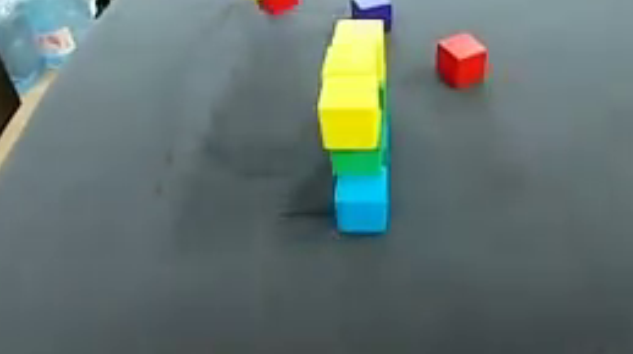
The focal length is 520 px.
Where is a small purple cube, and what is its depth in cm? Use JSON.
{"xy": [367, 3], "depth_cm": 46.3}
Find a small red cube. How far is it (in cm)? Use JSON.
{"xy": [460, 52], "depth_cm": 41.0}
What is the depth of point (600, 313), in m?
0.287
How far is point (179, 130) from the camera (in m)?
0.396
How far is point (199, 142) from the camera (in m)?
0.385
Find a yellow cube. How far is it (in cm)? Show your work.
Pixel: (348, 101)
Edges: (349, 76), (349, 150)
Span in pixels = 150 - 76 = 74 px
Actual span ~ 4.2 cm
Depth = focal length * actual span / span in pixels = 520 * 4.2 / 74 = 29.5 cm
